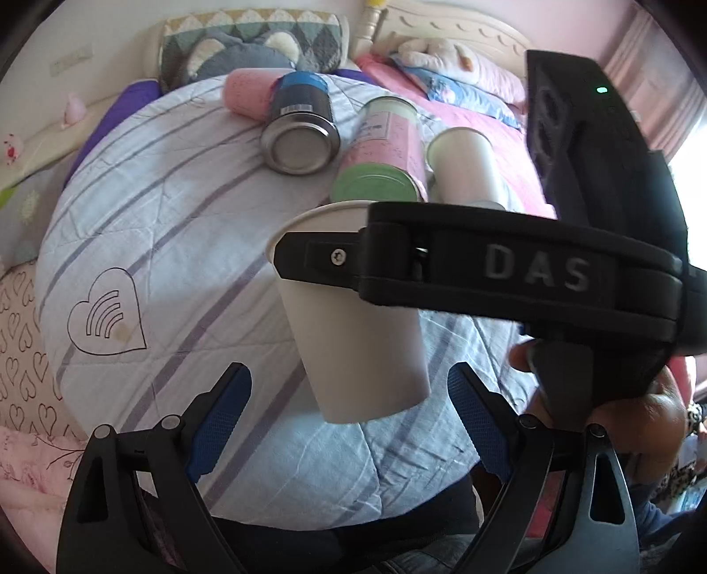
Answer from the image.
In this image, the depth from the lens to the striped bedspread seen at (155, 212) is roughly 16 centimeters.
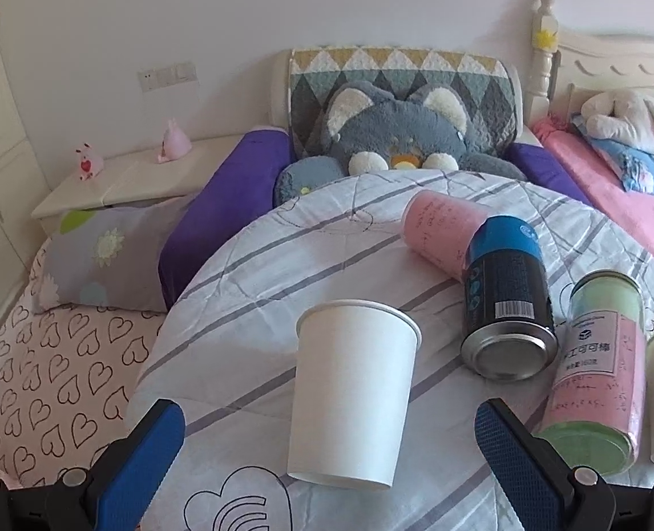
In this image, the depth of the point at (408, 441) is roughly 18 centimeters.
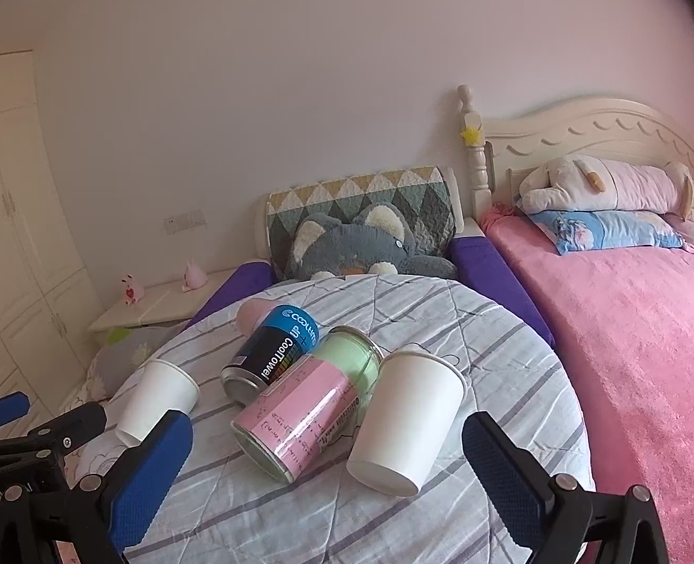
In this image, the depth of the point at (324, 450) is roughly 24 centimeters.
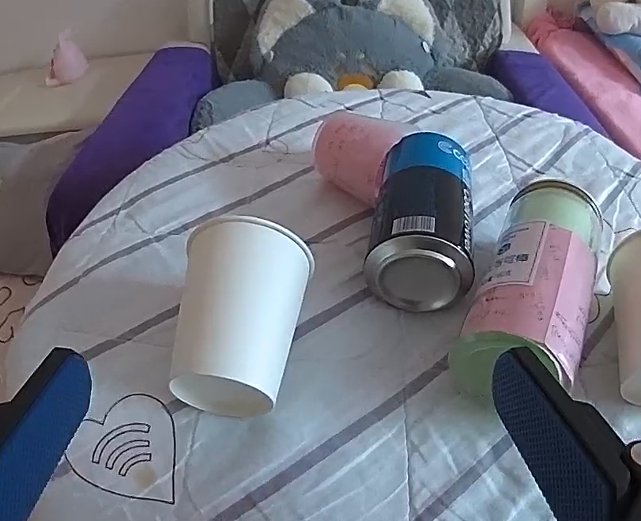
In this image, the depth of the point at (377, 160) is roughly 33 centimeters.
